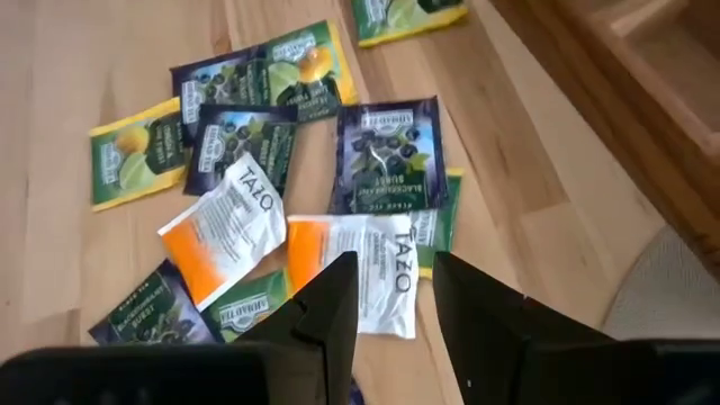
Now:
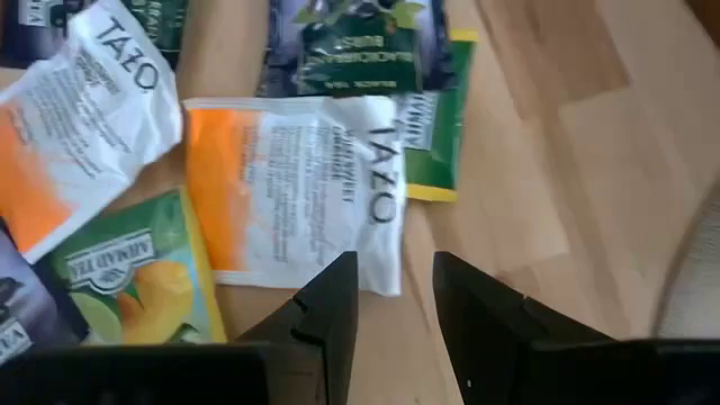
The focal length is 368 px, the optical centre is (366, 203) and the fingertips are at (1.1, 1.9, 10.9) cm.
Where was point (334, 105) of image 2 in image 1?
[375, 219]
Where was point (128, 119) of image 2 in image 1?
[256, 228]
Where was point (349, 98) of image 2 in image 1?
[383, 215]
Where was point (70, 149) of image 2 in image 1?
[224, 245]
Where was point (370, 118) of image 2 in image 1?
[396, 227]
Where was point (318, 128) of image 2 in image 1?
[365, 233]
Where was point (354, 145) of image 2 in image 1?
[386, 244]
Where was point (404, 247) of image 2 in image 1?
[417, 307]
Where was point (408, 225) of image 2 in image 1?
[420, 294]
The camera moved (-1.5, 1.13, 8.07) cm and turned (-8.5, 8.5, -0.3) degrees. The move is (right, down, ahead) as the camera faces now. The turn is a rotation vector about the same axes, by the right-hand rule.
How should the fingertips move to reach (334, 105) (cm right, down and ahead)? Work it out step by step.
Same point in image 1: (375, 219)
Lens distortion: small
With the camera's turn undone = (375, 219) rotated by (8.5, -8.5, 0.3) degrees = (320, 164)
Disparity in y = 164 − 105 = 59 px
Pixels from centre = 164 − 203 = -39 px
Depth = (focal length × move down − pixels from centre × move ahead) / disparity = (368 × 1.13 − (-39) × 8.07) / 59 = (415.84 − (-314.73)) / 59 = 730.57 / 59 = 12.4 cm
Right of the camera = (x − centre x) × depth / focal length = (334 − 366) × 12.4 / 368 = -1.1 cm
Down from the camera = (y − centre y) × depth / focal length = (105 − 203) × 12.4 / 368 = -3.3 cm
Offset = (right, down, depth) − fingertips = (-1.1, -3.3, 12.4) − (1.1, 1.9, 10.9) = (-2.2, -5.2, 1.5) cm
Between the fingers? no
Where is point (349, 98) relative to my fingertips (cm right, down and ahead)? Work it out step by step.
Same point in image 1: (383, 215)
Lens distortion: small
With the camera's turn undone = (383, 215) rotated by (8.5, -8.5, 0.3) degrees = (328, 160)
Disparity in y = 160 − 98 = 62 px
Pixels from centre = 160 − 203 = -43 px
Depth = (focal length × move down − pixels from centre × move ahead) / disparity = (368 × 1.13 − (-43) × 8.07) / 62 = (415.84 − (-347.01)) / 62 = 762.85 / 62 = 12.3 cm
Right of the camera = (x − centre x) × depth / focal length = (349 − 366) × 12.3 / 368 = -0.6 cm
Down from the camera = (y − centre y) × depth / focal length = (98 − 203) × 12.3 / 368 = -3.5 cm
Offset = (right, down, depth) − fingertips = (-0.6, -3.5, 12.3) − (1.1, 1.9, 10.9) = (-1.7, -5.4, 1.4) cm
Between the fingers? no
